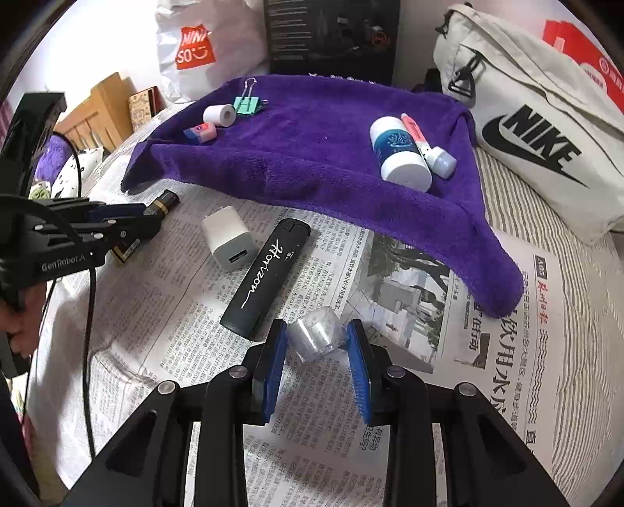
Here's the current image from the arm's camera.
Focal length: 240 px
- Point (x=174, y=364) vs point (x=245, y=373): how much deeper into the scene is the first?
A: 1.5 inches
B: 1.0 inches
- A
